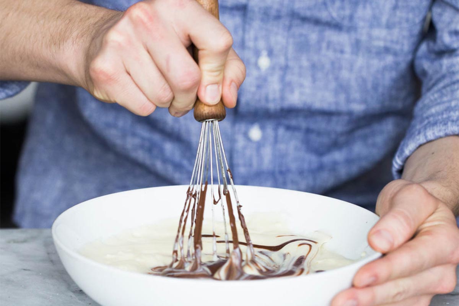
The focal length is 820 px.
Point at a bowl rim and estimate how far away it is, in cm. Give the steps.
Location: (207, 281)
Opposite edges: (53, 240), (379, 256)
Span in the image = sqrt((379 - 53)^2 + (256 - 240)^2) = 326 px
Actual span ≈ 25.0 cm
Depth = focal length * actual span / span in the image = 820 * 25.0 / 326 = 62.9 cm
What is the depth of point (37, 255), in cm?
84.5
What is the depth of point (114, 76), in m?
0.730
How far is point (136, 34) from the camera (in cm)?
71.3
